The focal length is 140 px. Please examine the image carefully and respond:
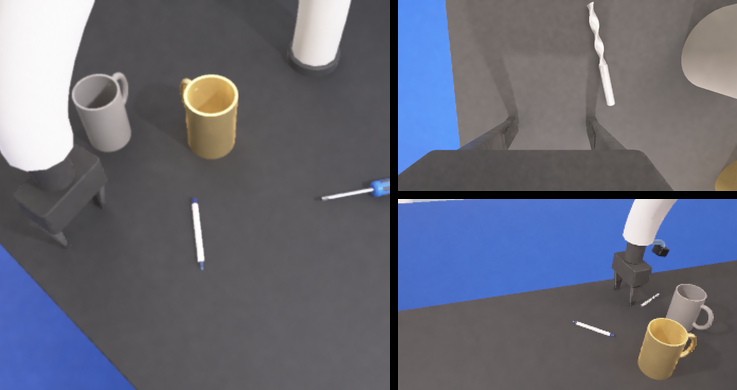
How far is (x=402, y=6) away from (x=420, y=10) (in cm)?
11.2

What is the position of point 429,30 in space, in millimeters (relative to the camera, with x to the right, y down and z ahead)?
(-961, -450, 1004)

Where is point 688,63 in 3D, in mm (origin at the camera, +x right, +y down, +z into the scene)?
(101, -27, 121)

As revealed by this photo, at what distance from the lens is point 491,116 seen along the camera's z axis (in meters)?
0.149

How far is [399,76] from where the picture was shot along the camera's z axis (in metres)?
1.113

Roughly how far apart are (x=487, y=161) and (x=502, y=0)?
11.9 cm

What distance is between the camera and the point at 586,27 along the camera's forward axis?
0.121m

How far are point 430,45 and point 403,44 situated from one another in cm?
19.5

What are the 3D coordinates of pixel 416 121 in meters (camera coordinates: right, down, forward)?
(-1.292, 0.219, 1.237)

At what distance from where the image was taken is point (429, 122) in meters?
1.238

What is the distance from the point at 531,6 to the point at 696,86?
16.4 cm

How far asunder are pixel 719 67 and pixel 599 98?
0.086 meters

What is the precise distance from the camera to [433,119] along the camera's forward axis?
4.034ft

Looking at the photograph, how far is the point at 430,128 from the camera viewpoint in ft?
4.129

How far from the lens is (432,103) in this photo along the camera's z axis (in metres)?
1.182

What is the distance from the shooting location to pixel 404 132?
127.3 cm

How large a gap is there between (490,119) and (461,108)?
2.9 cm

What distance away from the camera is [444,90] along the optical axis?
114.4 centimetres
